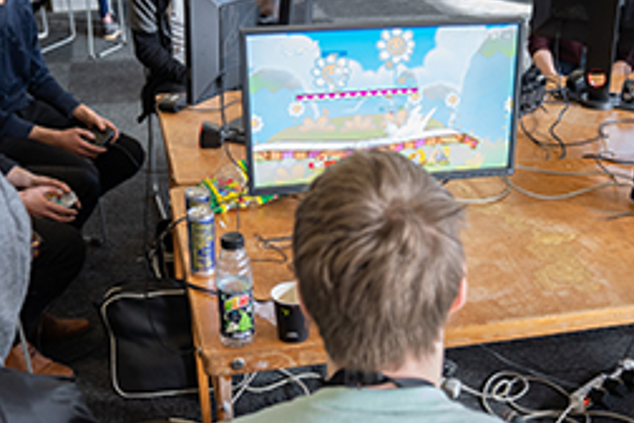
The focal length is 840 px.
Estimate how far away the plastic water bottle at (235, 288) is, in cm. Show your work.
Endpoints: (230, 231), (238, 345)
Physical size ≈ 22.5 cm
Apparent size = sqrt((238 - 230)^2 + (345 - 231)^2) = 114 px
Depth = focal length * physical size / apparent size = 840 * 22.5 / 114 = 165.8 cm
